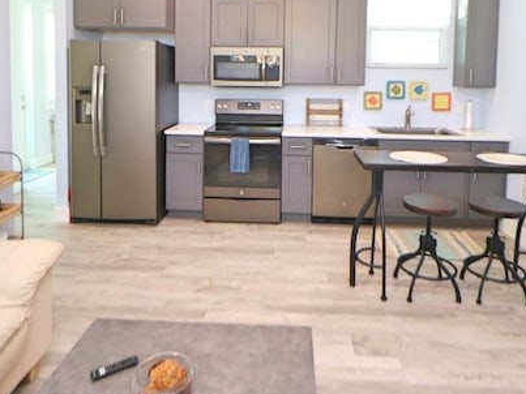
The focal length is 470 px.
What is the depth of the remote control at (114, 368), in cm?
159.3
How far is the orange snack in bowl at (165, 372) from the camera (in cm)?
142.5
